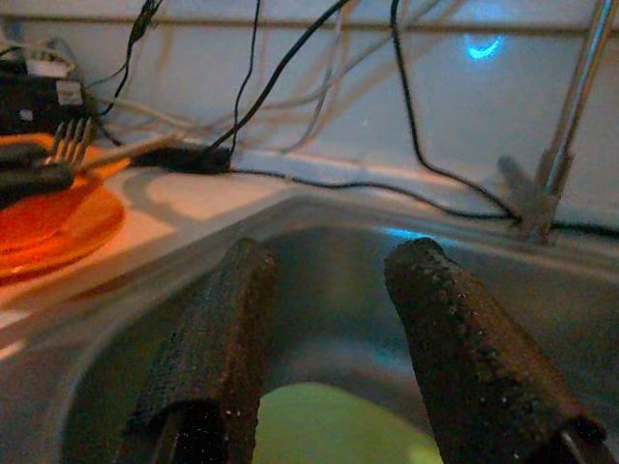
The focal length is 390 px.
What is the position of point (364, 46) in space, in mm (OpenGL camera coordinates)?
(62, 205, -442)

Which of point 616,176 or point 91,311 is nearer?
point 91,311

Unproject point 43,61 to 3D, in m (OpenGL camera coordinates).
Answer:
(-0.406, 0.253, -0.592)

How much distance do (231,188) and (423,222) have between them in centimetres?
23.6

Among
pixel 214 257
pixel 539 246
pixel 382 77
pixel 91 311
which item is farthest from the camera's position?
pixel 382 77

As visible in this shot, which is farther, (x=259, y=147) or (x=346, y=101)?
(x=259, y=147)

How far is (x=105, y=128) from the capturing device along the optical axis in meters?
0.649

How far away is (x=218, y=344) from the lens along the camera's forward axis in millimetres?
63

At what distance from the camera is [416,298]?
0.280ft

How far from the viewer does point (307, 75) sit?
0.483m

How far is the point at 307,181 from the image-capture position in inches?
20.71

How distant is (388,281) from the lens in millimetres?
104

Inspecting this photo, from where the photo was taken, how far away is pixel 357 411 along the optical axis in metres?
0.366

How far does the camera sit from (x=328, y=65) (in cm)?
46.6

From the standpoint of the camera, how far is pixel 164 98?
59.5cm

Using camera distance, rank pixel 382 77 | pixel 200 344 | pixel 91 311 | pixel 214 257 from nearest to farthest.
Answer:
pixel 200 344 < pixel 91 311 < pixel 214 257 < pixel 382 77

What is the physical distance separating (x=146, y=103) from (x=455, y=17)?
0.464 m

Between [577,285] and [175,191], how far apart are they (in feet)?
1.403

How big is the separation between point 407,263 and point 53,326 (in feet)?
0.654

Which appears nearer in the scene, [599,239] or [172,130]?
[599,239]

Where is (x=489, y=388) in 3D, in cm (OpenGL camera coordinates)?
(2.8, -2.5, -6.0)

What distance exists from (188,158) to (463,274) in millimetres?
520

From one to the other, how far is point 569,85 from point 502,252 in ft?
0.562
